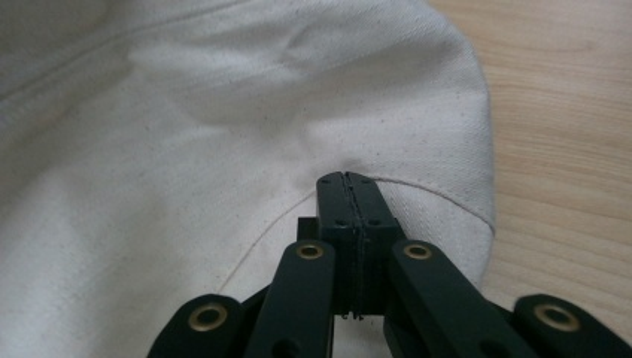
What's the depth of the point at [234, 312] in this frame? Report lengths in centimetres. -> 5.7
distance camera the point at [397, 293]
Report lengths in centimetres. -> 7.1
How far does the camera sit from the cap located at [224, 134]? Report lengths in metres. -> 0.149
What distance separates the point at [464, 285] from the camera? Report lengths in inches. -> 2.3
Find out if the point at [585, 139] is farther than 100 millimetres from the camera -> yep
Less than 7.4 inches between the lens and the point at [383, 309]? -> yep
